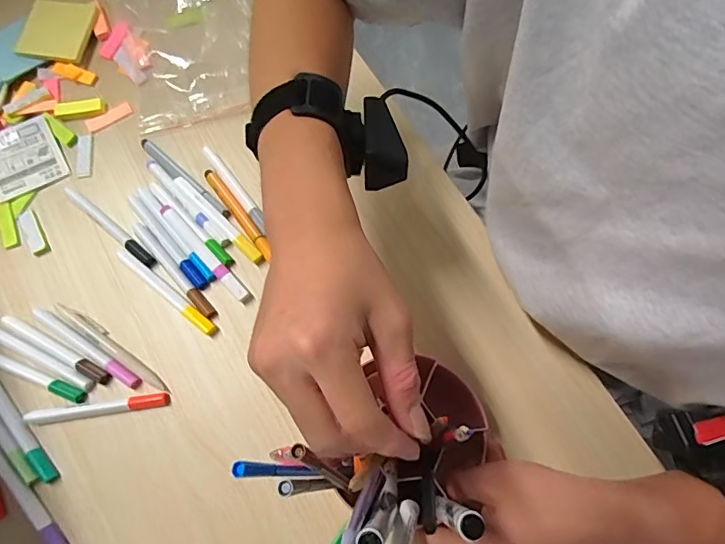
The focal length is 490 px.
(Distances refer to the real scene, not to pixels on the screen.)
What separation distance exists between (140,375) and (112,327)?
0.06 meters

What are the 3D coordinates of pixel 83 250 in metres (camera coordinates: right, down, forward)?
(-0.281, -0.021, 0.491)

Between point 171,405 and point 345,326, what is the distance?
0.30m

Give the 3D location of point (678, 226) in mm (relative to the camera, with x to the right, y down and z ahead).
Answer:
(177, -26, 273)

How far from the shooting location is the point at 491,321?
1.573 feet

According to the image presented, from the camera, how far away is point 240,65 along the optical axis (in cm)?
52.7

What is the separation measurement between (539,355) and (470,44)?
281 mm

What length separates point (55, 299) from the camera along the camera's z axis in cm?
48.4

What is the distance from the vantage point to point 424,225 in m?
0.50

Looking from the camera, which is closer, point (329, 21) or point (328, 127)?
point (328, 127)

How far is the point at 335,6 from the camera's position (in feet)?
1.13

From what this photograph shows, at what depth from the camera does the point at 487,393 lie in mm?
455

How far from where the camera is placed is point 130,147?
1.761 feet

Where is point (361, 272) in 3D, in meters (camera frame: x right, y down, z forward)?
(0.000, 0.000, 0.250)

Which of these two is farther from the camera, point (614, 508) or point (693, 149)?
point (614, 508)

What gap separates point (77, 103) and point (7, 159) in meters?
0.10

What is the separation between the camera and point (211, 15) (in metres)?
0.57

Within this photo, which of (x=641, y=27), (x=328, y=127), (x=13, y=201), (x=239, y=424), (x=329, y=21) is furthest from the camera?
(x=13, y=201)

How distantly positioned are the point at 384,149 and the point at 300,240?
0.10 m

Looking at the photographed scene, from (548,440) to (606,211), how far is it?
21.1cm

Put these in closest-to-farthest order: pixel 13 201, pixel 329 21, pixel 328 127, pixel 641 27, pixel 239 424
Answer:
pixel 641 27 → pixel 328 127 → pixel 329 21 → pixel 239 424 → pixel 13 201

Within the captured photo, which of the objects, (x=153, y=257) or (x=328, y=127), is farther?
(x=153, y=257)

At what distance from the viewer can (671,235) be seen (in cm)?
28.0
